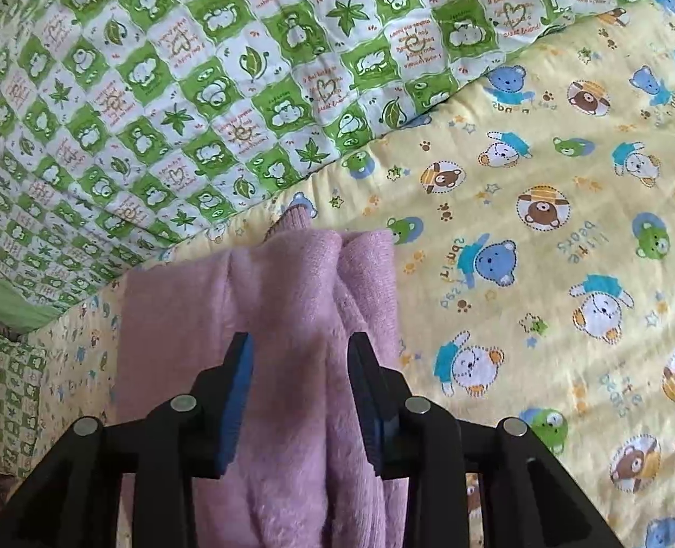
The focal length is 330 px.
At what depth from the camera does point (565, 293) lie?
0.139 meters

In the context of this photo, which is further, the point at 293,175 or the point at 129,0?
the point at 293,175

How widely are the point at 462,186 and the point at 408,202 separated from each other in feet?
0.128

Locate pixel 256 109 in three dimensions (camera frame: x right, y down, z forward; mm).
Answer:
(-61, -129, 233)

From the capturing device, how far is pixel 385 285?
0.608 ft

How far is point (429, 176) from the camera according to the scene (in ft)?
0.724

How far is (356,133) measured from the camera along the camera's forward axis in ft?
0.826

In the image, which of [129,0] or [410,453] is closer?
[410,453]

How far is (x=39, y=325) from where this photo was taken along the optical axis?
493 millimetres

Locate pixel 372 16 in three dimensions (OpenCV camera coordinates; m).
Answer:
(0.029, -0.170, 0.173)

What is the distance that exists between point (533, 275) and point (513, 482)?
12.3 centimetres

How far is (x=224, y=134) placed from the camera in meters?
0.247

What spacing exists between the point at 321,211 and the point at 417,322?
12.9cm

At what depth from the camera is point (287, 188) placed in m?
0.289

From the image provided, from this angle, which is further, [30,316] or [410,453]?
[30,316]

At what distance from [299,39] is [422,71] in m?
0.091

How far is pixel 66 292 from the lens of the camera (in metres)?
0.433

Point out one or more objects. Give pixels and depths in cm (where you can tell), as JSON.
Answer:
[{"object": "thick green-and-white checked quilt", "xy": [248, 61], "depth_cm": 20.3}, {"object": "yellow sheet", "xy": [573, 251], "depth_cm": 14.3}, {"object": "small checked pillow", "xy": [10, 408]}]
